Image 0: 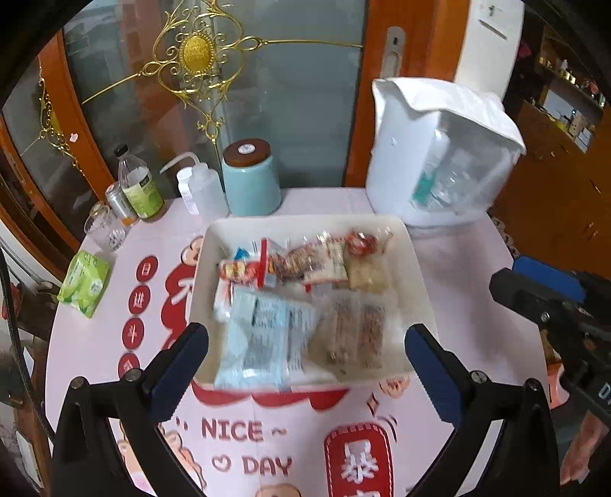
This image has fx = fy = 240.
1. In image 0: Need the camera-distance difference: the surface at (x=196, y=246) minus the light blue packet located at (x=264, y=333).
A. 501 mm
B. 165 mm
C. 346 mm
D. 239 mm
B
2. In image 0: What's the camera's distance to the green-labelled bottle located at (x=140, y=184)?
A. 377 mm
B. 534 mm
A
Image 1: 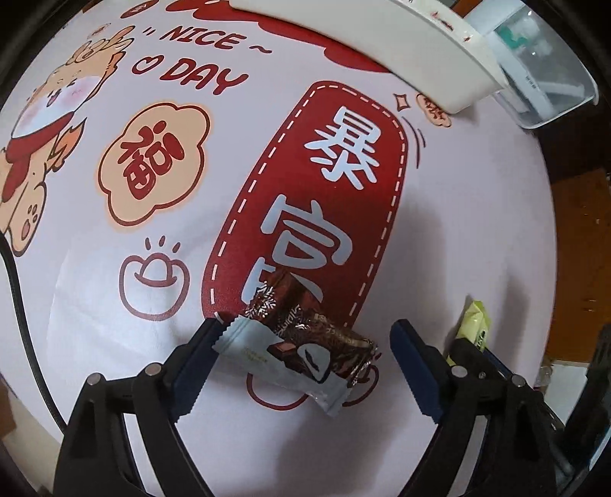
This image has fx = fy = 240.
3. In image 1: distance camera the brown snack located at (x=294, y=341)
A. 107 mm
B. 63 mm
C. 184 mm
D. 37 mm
A
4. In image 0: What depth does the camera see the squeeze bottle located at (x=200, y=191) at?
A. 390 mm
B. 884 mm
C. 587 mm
A
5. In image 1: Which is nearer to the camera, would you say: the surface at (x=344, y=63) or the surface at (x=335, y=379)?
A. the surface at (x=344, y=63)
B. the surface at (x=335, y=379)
B
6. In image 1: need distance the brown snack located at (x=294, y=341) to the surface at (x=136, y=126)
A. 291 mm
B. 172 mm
B
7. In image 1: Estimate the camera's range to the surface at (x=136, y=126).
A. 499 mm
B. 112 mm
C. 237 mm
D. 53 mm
B
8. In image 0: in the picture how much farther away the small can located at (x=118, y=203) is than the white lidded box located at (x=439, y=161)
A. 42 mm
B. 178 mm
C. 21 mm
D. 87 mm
D
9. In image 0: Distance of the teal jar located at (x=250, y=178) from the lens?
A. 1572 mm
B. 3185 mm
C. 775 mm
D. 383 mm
D
